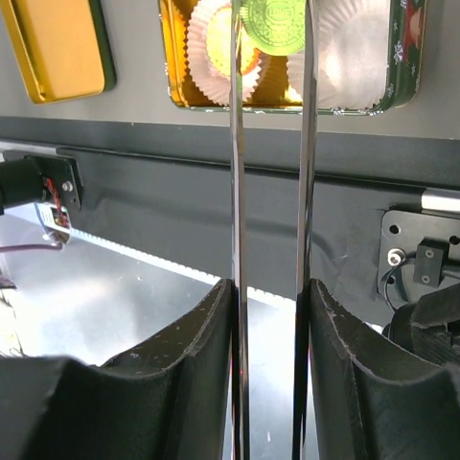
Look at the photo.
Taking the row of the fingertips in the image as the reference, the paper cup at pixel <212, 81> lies above it.
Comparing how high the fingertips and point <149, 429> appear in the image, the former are higher.
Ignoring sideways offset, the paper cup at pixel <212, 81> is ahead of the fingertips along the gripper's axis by 19.9 cm.
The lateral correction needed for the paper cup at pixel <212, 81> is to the left.
